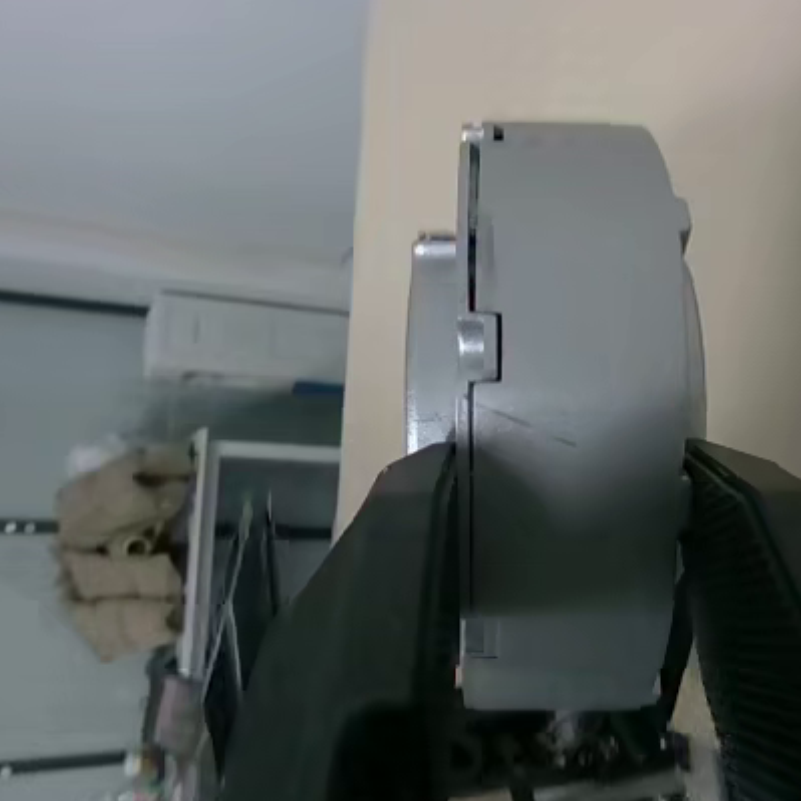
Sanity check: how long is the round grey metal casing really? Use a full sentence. The maximum extent of the round grey metal casing is roughly 73 millimetres.
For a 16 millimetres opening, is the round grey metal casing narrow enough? no
